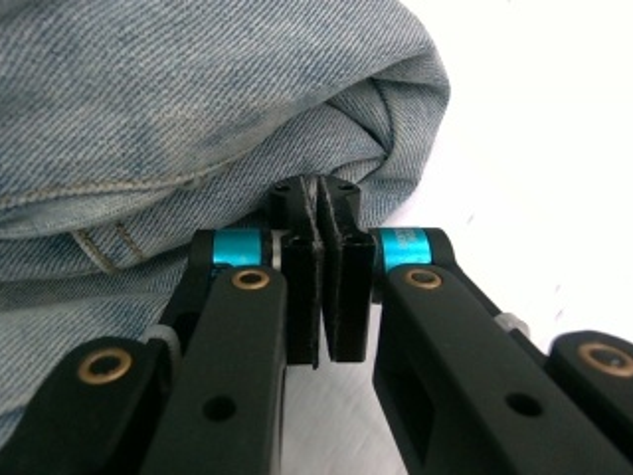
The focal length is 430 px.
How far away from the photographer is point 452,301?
7.1 centimetres

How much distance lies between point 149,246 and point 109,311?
0.017m

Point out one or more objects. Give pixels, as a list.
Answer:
- rolled denim (103, 109)

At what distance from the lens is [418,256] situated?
90mm

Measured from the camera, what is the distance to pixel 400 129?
11.1 cm

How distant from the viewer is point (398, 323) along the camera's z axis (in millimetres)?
72

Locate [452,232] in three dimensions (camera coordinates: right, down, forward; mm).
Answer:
(38, -1, 126)

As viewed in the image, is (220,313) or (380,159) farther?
(380,159)

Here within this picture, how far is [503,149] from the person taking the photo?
0.460 ft

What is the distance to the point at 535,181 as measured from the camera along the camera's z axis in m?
0.136

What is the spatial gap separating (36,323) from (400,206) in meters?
0.092

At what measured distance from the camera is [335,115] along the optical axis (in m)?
0.106

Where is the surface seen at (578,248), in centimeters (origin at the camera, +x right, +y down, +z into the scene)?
(7.3, 0.3, 12.8)

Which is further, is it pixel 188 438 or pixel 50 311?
pixel 50 311

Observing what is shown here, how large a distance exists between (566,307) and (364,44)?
86mm

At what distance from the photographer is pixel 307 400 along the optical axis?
0.339 ft

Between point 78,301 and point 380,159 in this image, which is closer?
point 78,301
